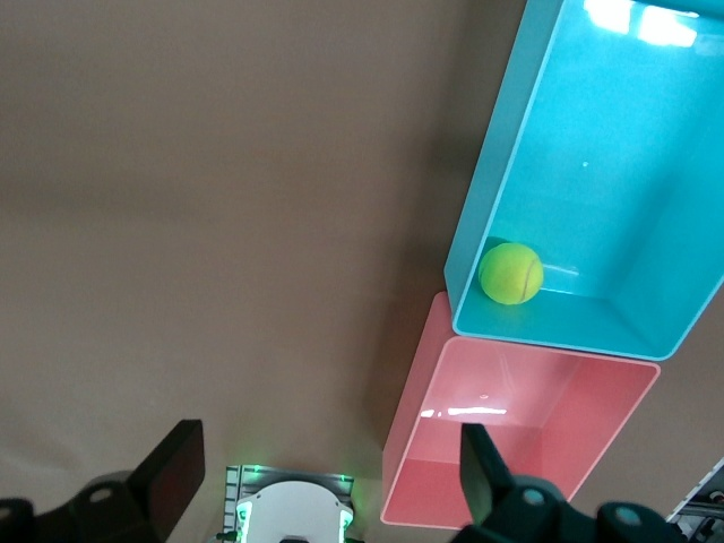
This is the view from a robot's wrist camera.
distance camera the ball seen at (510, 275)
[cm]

~44.4 centimeters

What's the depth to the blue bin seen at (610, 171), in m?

~0.445 meters

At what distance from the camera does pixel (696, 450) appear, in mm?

~673 millimeters

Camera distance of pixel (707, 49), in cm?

~39.2 centimeters

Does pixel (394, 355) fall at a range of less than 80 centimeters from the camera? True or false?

True

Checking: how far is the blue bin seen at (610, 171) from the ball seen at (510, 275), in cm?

~14.9 centimeters

